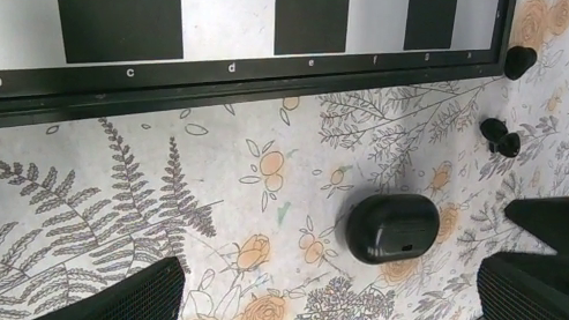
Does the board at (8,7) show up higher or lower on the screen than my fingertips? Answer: higher
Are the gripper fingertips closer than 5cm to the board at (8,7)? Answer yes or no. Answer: no
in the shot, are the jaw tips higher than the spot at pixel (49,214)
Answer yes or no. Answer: no
